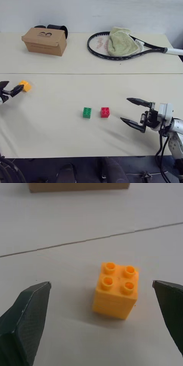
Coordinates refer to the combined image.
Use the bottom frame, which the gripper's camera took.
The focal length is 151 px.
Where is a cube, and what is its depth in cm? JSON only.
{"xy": [116, 291], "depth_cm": 10.6}
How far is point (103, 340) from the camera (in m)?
0.109
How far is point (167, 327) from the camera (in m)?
0.081
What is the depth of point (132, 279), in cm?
11.1
